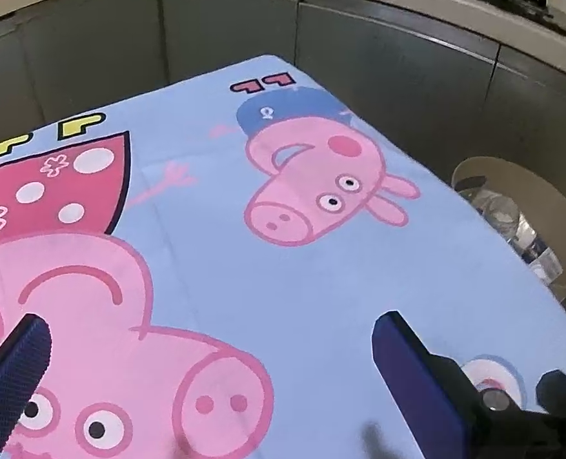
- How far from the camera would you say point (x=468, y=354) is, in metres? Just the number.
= 0.256
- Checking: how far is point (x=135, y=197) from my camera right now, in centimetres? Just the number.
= 31.9
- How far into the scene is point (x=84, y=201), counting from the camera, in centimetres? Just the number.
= 30.9
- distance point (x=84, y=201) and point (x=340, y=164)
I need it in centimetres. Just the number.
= 23.8
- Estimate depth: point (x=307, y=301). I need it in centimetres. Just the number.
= 27.3
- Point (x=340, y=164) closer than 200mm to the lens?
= no
